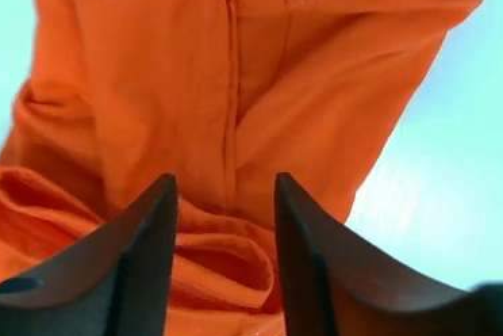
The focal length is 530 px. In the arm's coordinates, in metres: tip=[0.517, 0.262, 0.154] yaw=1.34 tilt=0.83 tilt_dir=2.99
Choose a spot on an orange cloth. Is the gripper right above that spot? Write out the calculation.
Orange cloth: at (242, 27)
Going straight down, the gripper lands at: (249, 140)
Offset right in the image ≈ -0.003 m
Offset up in the image ≈ 0.057 m
Image right, in the arm's axes = (cos(yaw), sin(yaw)) = (cos(1.34), sin(1.34)) = (0.229, 0.973)
Image up, in the arm's axes = (-sin(yaw), cos(yaw)) = (-0.973, 0.229)
Move = offset right × image right + offset up × image up = -0.003 × (0.229, 0.973) + 0.057 × (-0.973, 0.229) = (-0.056, 0.010) m
Goal = tip + move = (0.517, 0.262) + (-0.056, 0.010) = (0.461, 0.272) m
Length of the move = √((-0.056)² + 0.010²) = 0.057 m
Lined up (within 0.02 m)? 0.057 ≥ 0.02, so no
